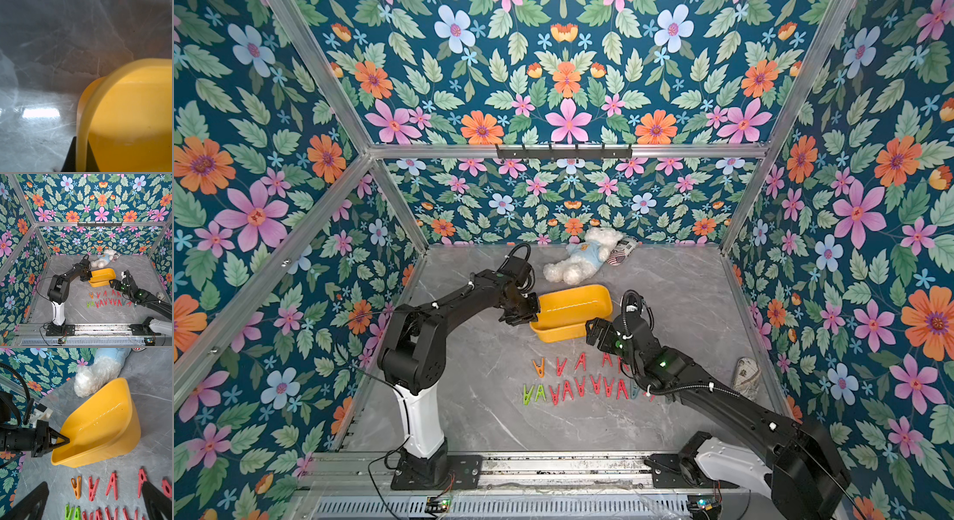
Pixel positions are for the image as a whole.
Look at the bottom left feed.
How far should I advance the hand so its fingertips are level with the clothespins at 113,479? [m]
0.105 m
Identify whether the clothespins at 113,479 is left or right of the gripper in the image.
right
